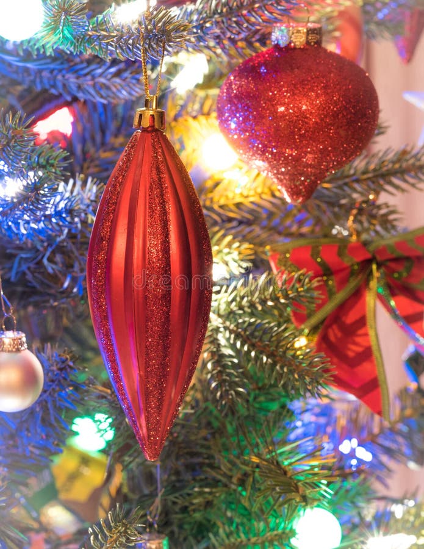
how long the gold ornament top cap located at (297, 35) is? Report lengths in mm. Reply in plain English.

My estimate is 24 millimeters.

